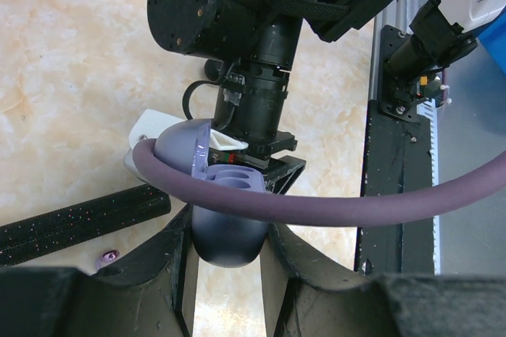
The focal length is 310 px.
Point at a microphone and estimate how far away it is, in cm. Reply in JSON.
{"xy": [11, 244], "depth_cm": 27.9}
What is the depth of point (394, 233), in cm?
43.6
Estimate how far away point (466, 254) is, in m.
0.45
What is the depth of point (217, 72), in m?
0.43
